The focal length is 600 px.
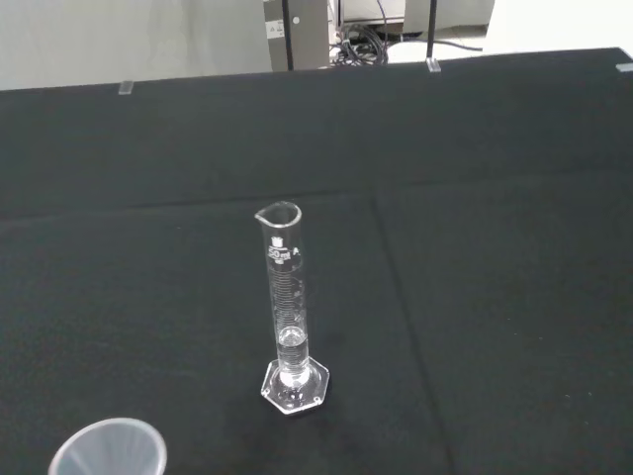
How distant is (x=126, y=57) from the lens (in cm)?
188.8

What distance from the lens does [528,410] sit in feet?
1.701

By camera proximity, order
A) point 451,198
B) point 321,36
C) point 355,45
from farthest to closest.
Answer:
point 355,45
point 321,36
point 451,198

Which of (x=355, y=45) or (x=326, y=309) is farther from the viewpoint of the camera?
(x=355, y=45)

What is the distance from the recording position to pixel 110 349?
0.578 meters

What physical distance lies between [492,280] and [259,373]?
10.29 inches

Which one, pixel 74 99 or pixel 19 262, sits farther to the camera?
pixel 74 99

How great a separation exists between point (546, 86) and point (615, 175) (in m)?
0.238

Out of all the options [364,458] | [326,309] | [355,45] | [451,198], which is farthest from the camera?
[355,45]

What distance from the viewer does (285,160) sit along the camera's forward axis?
812mm

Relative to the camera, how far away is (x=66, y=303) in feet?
2.050

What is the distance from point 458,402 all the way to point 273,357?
0.560 feet

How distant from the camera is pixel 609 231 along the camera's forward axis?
2.262ft

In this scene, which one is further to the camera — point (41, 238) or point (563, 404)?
point (41, 238)

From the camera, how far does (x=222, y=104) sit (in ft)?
3.050

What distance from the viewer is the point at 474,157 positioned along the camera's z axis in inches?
31.74

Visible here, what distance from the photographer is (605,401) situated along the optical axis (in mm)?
523

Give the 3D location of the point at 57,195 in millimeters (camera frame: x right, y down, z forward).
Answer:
(-327, -54, 763)

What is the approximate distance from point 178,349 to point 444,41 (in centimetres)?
199.9

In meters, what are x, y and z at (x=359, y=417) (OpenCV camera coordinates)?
(0.034, 0.152, 0.516)

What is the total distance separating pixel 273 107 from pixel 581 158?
0.441m

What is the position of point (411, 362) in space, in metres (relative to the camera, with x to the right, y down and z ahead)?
(0.085, 0.115, 0.557)

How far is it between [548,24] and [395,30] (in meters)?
1.422
